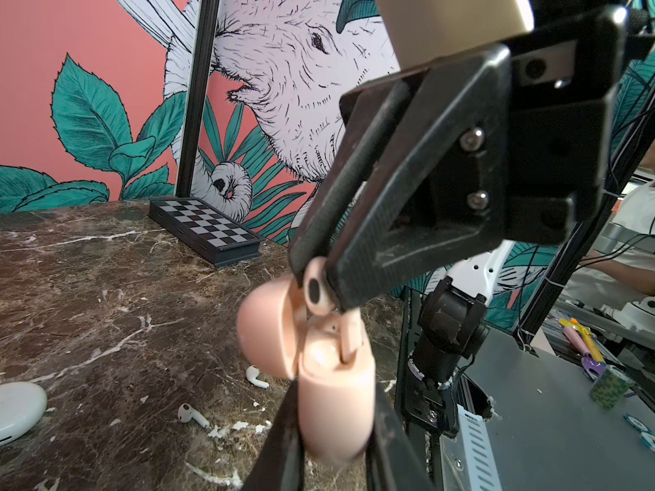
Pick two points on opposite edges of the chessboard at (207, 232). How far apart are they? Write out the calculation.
Actual size ≈ 26.0 cm
Edge pixels: (153, 199), (250, 258)
Apparent size = √((250 - 153)² + (258 - 199)²) = 114 px
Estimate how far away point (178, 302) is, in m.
0.420
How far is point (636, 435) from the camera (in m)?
0.484
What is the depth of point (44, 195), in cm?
55.6
